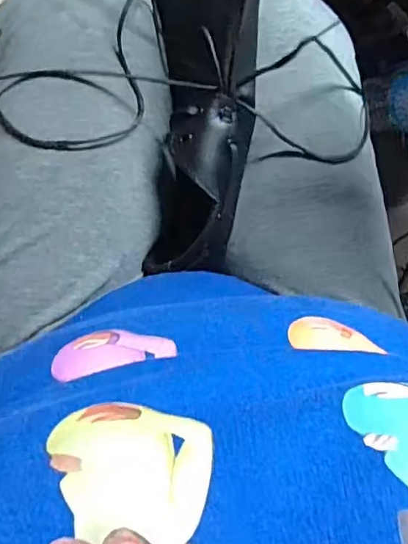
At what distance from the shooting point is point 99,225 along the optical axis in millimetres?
326

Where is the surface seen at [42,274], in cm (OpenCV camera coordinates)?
(-9.5, 0.2, 31.7)

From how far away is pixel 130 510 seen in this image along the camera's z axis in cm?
15.2

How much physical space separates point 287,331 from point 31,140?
0.622ft

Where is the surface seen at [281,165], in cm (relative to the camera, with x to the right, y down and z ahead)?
(5.0, -6.8, 34.2)

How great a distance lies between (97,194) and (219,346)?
14.1 cm

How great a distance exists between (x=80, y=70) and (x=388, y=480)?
27.7cm

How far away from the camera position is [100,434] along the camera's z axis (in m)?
0.173

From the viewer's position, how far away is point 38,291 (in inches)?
12.45

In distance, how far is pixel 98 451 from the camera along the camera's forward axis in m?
0.166

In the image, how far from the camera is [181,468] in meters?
0.163

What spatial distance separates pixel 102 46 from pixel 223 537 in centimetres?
28.3

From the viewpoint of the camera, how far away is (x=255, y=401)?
7.56 inches

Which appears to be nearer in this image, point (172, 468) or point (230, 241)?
point (172, 468)

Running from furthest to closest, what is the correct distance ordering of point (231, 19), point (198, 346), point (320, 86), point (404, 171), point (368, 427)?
point (404, 171)
point (320, 86)
point (231, 19)
point (198, 346)
point (368, 427)

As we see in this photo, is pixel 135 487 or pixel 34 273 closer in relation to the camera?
pixel 135 487

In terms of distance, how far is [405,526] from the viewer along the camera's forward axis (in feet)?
0.502

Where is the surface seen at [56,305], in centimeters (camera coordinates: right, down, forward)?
(-8.8, 1.9, 31.8)

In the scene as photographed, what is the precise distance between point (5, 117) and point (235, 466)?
254 millimetres

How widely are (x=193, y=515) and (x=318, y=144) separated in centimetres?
25.7

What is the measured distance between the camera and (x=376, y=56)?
762mm

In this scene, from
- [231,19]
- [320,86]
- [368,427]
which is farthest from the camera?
[320,86]

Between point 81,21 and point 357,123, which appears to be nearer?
point 81,21
